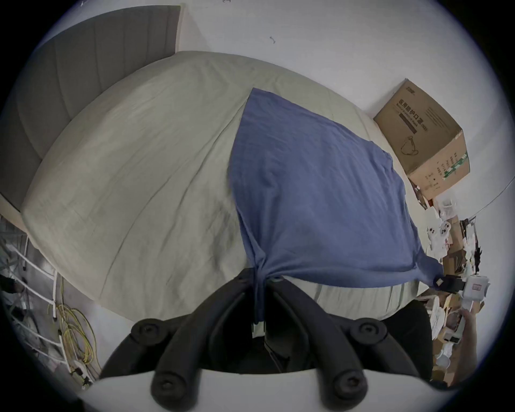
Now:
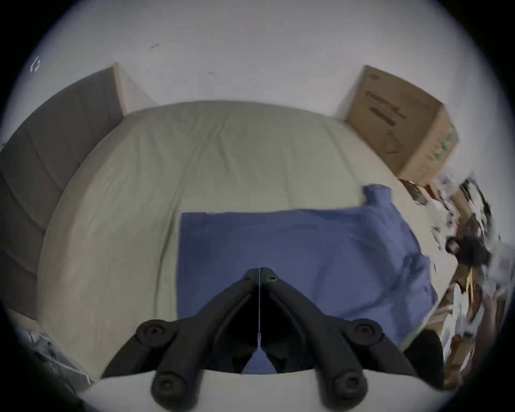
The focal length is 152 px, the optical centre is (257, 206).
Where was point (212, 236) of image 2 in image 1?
[270, 132]
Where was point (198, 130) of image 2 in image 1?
[255, 75]
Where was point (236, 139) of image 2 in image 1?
[288, 90]
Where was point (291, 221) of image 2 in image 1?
[328, 149]
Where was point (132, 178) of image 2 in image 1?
[196, 85]
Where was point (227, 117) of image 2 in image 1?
[279, 75]
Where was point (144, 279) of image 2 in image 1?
[200, 141]
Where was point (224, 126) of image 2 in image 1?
[277, 80]
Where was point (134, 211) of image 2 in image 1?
[198, 102]
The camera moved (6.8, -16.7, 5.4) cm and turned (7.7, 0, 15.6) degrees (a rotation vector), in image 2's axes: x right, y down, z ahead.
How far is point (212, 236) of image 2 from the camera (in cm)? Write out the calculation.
Match in image 1: (270, 132)
Lens distortion: too large to triangulate
Estimated depth ≈ 25.6 cm
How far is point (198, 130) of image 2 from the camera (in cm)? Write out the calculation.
Match in image 1: (255, 75)
Lens distortion: too large to triangulate
Estimated depth ≈ 46.9 cm
